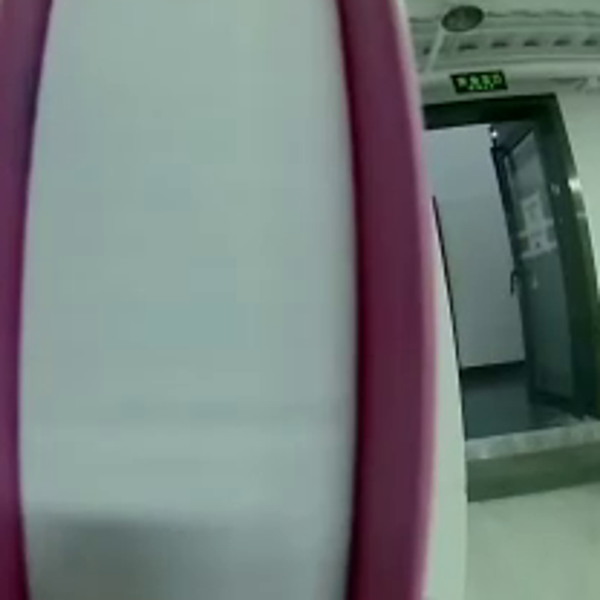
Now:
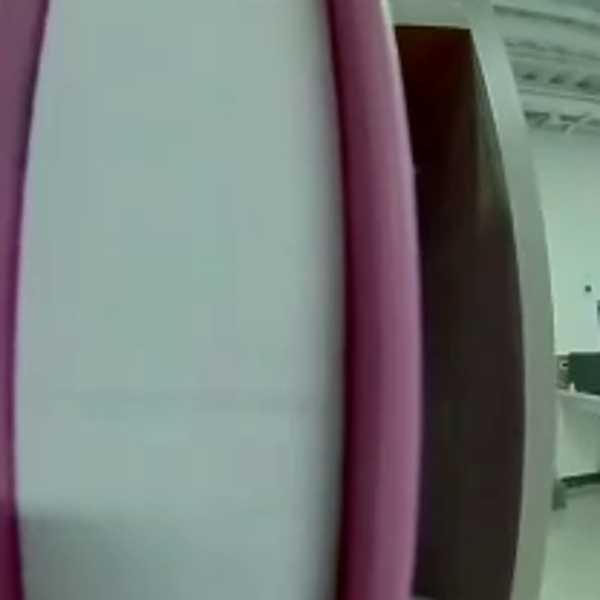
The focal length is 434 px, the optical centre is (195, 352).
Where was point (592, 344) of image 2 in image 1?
out of view
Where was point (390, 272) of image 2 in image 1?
moved
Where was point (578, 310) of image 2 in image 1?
out of view
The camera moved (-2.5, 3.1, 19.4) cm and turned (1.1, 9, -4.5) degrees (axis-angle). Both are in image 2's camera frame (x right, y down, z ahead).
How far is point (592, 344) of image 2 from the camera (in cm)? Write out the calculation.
Match in image 1: out of view, so can't triangulate
Estimated depth ≈ 237.5 cm
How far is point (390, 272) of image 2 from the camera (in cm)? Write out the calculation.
Match in image 1: it moved, so can't triangulate
Estimated depth ≈ 5.1 cm
